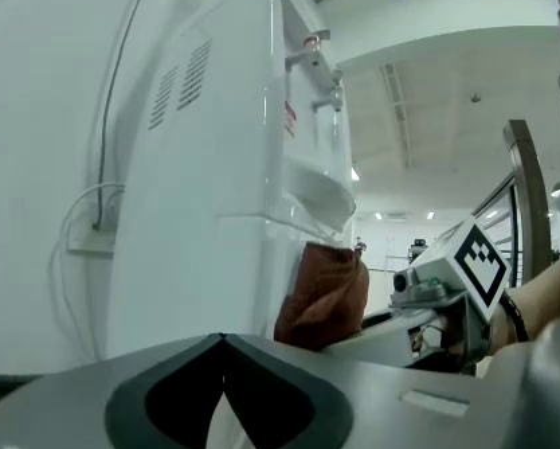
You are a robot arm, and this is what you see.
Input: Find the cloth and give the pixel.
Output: (x=322, y=293)
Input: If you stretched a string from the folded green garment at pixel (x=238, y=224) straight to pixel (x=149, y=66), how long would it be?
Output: I can't see the folded green garment here.
